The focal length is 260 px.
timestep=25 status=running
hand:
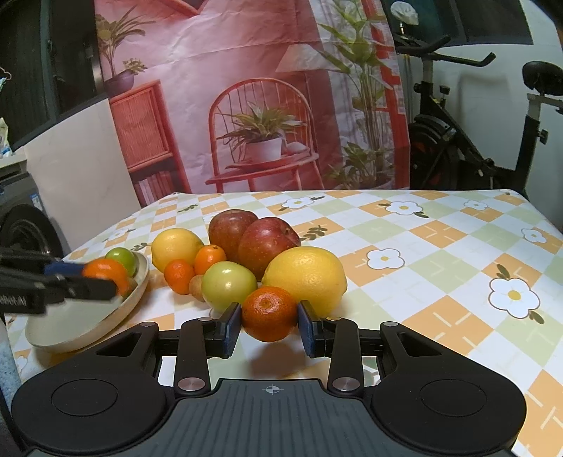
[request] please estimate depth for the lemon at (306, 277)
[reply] 17.8 cm
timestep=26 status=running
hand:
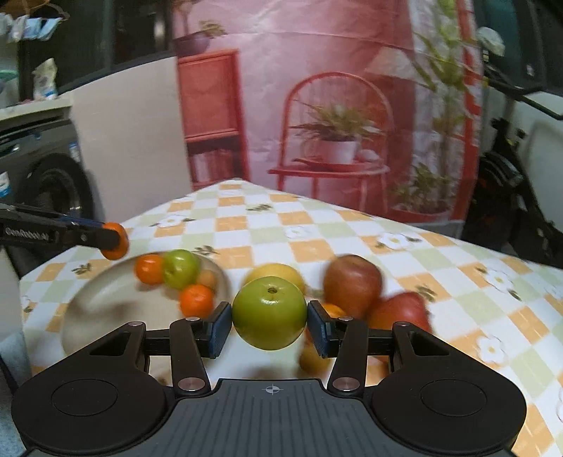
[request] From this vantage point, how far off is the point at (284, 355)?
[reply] 21.6 cm
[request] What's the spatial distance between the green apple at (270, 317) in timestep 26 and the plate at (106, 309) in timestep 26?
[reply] 23.6 cm
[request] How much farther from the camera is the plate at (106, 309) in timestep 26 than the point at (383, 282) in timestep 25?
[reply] 4.0 cm
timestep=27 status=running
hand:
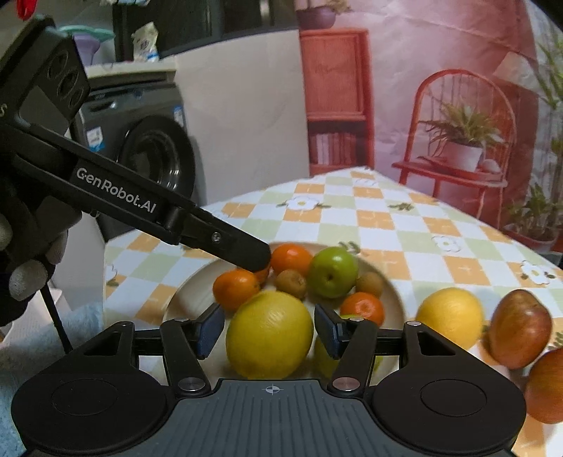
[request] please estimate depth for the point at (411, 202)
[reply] 41.9 cm
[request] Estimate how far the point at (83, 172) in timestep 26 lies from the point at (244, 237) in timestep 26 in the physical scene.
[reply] 107.1 cm
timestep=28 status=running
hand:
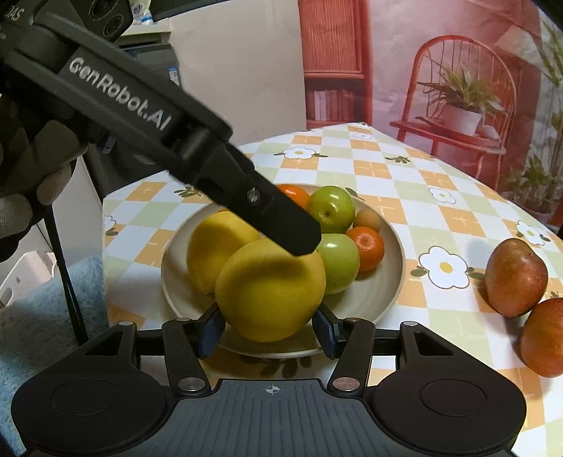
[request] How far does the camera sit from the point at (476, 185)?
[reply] 32.9 cm
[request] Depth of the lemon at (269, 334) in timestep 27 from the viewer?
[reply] 14.6 cm
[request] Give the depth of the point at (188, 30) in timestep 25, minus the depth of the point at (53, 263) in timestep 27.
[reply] 56.1 cm
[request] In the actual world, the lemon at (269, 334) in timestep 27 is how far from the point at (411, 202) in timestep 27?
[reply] 39.4 cm
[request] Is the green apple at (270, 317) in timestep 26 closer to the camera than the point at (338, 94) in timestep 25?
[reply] Yes
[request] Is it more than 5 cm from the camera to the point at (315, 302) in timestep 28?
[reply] Yes
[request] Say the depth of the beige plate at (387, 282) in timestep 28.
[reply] 18.6 cm
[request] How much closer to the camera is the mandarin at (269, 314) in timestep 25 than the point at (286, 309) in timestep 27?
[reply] 2.1 cm
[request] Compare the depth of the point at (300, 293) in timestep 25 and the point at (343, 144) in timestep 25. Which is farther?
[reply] The point at (343, 144) in timestep 25
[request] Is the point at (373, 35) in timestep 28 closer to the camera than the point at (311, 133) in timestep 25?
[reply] Yes
